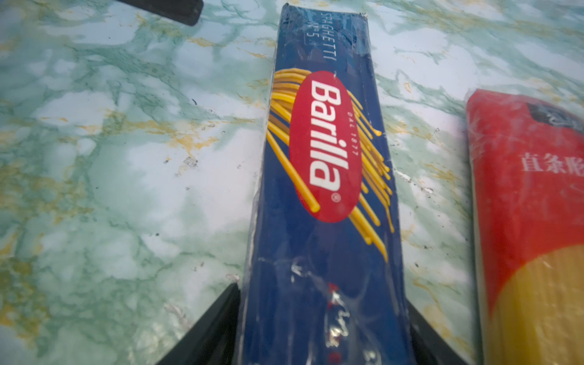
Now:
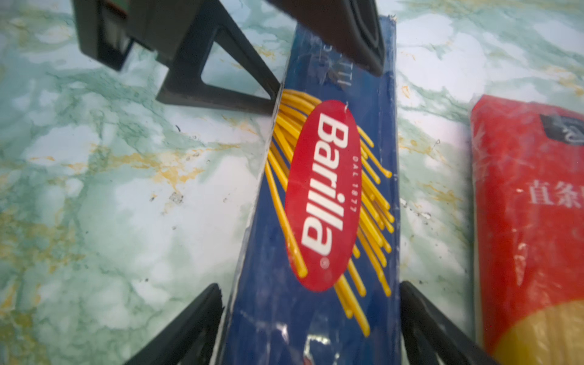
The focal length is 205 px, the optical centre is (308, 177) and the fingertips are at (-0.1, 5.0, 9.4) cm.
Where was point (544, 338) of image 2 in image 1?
[542, 282]
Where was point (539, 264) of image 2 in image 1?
[533, 219]
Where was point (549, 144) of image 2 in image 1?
[536, 125]
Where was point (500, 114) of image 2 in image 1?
[493, 102]
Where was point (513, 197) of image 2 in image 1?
[508, 167]
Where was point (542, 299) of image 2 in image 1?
[537, 248]
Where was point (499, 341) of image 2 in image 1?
[502, 290]
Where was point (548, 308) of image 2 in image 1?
[544, 255]
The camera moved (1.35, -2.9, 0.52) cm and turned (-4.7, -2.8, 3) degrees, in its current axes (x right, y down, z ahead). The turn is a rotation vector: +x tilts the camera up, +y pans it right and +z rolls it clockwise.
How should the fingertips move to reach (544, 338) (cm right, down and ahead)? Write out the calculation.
Same point in image 1: (542, 282)
Lens distortion: small
With the camera's turn undone = (542, 282) rotated by (4.7, 2.8, -3) degrees = (562, 254)
Shift in y = 254 - 338 = -84 px
Pixels from centre = 254 - 177 = 77 px
Depth = (focal length * move down - pixels from centre * move ahead) / shift = (205 * (-2.9) - 77 * 0.52) / (-84) = (-594.5 - 40.04) / (-84) = -634.54 / (-84) = 7.6 cm
Right of the camera ~ 8.9 cm
Down from the camera ~ 5.7 cm
From the fingertips = (right, down, depth) - fingertips = (8.9, 5.7, 7.6) - (-0.1, 5.0, 9.4) = (9.0, 0.7, -1.8) cm
Would closing now pinch that exact spot? no
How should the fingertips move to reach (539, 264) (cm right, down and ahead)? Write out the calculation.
Same point in image 1: (533, 219)
Lens distortion: small
With the camera's turn undone = (533, 219) rotated by (4.7, 2.8, -3) degrees = (555, 191)
Shift in y = 191 - 264 = -73 px
Pixels from centre = 191 - 177 = 14 px
Depth = (focal length * move down - pixels from centre * move ahead) / shift = (205 * (-2.9) - 14 * 0.52) / (-73) = (-594.5 - 7.28) / (-73) = -601.78 / (-73) = 8.2 cm
Right of the camera ~ 9.3 cm
Down from the camera ~ 3.3 cm
From the fingertips = (right, down, depth) - fingertips = (9.3, 3.3, 8.2) - (-0.1, 5.0, 9.4) = (9.4, -1.7, -1.2) cm
Would closing now pinch that exact spot? no
